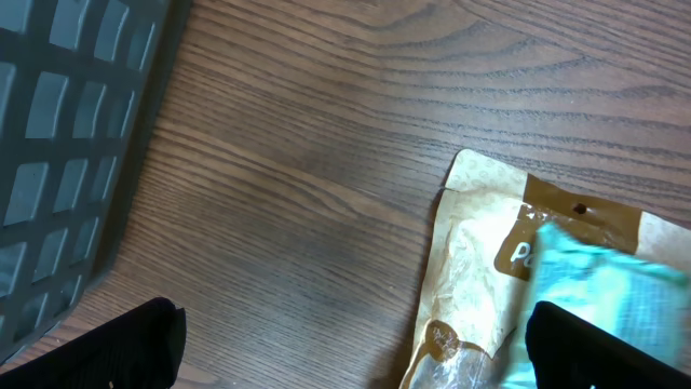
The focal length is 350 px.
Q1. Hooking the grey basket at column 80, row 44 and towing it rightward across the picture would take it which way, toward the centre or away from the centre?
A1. toward the centre

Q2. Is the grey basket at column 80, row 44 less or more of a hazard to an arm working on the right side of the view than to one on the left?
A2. less

